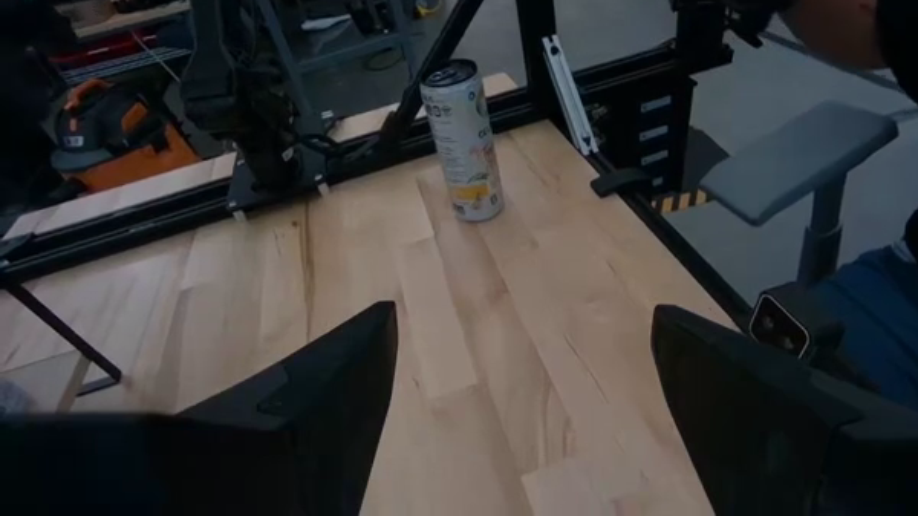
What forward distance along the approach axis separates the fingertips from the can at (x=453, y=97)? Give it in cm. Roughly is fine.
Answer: 36
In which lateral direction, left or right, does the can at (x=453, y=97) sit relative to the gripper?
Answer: left
